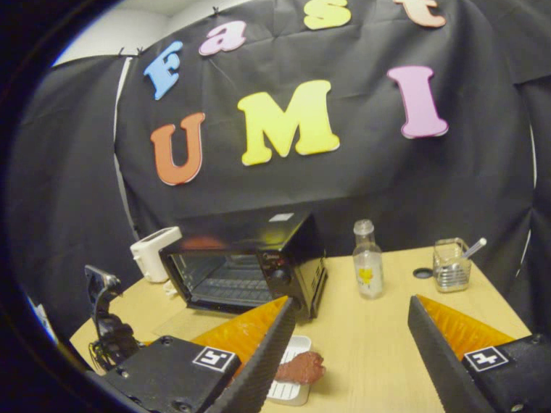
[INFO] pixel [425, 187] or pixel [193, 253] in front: pixel [193, 253]
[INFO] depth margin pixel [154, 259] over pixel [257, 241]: 0.325 m
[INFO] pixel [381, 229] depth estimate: 0.714 m
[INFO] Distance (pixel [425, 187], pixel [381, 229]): 0.220 m
